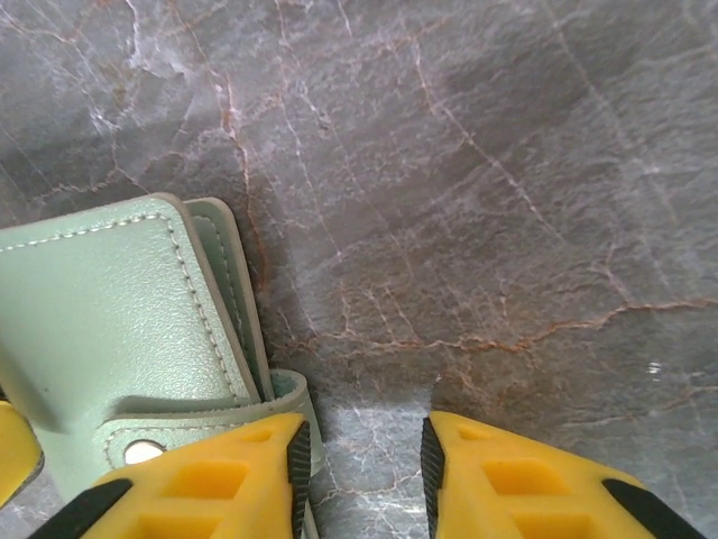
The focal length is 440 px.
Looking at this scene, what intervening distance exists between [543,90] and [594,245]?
2.6cm

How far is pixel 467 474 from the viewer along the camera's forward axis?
0.211ft

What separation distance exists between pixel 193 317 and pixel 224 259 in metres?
0.015

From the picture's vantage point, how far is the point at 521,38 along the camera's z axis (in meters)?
0.066

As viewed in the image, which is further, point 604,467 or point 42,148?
point 42,148

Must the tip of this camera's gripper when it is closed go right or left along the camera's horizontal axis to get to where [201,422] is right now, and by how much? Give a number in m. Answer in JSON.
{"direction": "left", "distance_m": 0.032}

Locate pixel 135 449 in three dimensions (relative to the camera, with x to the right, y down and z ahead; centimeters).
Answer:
(-4.8, 3.8, 9.1)

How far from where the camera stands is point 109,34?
0.289 feet

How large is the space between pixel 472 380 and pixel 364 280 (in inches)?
1.16

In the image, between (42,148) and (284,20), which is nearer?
(284,20)

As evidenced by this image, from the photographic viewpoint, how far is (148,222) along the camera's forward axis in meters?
0.077

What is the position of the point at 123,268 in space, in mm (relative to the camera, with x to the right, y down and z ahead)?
(-44, 1, 80)

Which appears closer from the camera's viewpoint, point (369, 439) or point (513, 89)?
point (513, 89)

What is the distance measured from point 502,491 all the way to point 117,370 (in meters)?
0.076

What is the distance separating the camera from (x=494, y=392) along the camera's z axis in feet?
0.283

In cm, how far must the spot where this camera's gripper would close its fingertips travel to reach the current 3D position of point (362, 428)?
0.7

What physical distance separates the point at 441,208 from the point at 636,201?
3.1cm

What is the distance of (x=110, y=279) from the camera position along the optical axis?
81 millimetres

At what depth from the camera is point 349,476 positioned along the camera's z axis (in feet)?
0.348

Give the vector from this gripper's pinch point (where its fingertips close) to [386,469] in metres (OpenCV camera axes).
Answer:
(0.005, 0.012, 0.008)

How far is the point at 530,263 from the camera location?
76mm

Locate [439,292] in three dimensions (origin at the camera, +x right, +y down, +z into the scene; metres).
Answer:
(0.014, 0.005, 0.083)

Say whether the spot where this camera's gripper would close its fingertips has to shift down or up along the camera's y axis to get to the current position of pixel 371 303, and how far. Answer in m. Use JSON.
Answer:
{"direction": "up", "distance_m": 0.028}

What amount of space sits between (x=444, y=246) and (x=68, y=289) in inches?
2.82

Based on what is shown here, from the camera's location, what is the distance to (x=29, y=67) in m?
0.097
